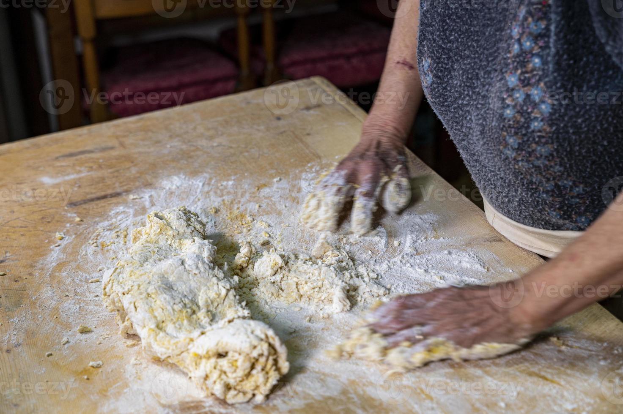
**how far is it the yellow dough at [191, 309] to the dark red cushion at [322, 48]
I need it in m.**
Roughly 1.240m.

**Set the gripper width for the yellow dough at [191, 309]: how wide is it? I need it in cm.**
Roughly 13.3cm.

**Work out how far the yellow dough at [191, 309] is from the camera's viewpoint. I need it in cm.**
Roughly 87.6cm.

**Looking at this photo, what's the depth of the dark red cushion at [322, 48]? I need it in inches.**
Roughly 79.4in.

